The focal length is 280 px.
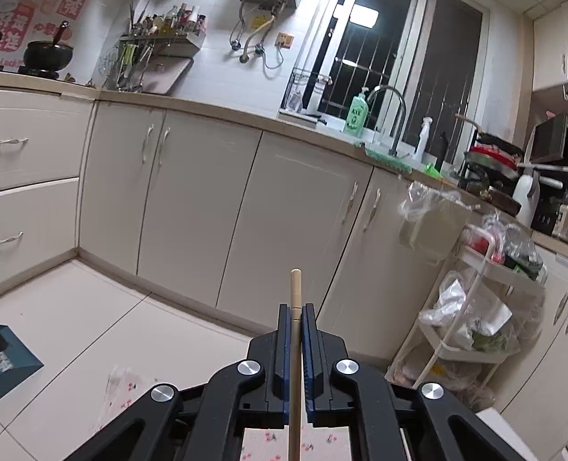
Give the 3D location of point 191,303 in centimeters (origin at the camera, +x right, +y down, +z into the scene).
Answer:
(-38.9, 30.3, 108.7)

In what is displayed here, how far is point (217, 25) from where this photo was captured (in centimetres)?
131.0

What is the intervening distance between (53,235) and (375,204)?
134.1cm

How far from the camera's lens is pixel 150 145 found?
949 mm

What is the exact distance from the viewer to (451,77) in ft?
4.65

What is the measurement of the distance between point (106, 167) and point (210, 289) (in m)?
0.69

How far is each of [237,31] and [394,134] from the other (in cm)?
111.2

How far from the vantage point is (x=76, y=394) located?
523 mm

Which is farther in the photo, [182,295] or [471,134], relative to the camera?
[471,134]

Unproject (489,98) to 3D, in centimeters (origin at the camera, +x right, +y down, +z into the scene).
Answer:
(133.4, -88.8, 130.4)

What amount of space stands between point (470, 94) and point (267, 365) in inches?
81.98

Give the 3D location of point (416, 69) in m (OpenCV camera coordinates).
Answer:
(0.857, -1.072, 1.451)

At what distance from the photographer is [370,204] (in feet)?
2.95

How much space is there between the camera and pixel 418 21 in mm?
1349

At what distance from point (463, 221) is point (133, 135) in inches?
48.64

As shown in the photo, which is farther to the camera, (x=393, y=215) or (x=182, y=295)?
(x=182, y=295)

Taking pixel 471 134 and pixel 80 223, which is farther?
pixel 471 134

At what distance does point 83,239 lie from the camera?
3.617 feet

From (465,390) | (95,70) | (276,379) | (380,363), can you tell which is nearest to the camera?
(276,379)

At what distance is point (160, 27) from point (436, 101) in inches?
70.29

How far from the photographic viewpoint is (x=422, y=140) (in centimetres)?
142.2

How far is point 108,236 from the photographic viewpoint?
3.511ft

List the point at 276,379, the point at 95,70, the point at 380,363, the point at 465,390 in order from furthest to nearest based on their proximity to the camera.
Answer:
the point at 95,70
the point at 380,363
the point at 465,390
the point at 276,379
